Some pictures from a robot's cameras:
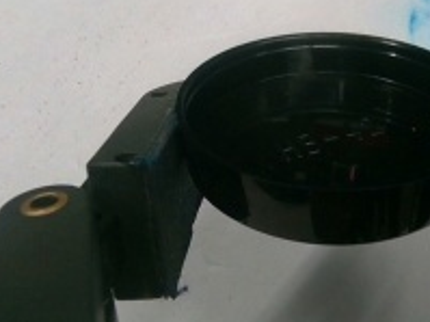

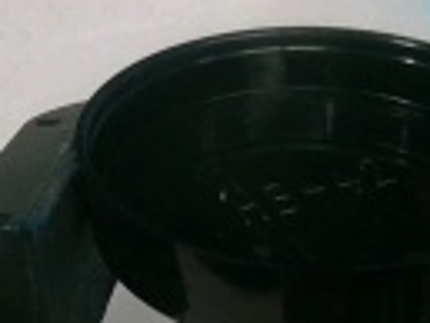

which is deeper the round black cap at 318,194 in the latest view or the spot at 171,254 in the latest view The round black cap at 318,194 in the latest view.
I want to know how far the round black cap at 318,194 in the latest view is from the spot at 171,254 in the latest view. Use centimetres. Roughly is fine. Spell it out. Three centimetres.
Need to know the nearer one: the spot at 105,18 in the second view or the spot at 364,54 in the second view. The spot at 364,54 in the second view.
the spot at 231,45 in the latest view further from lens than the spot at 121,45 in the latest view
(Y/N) N.
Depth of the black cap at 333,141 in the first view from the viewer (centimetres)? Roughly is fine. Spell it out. Ten centimetres.
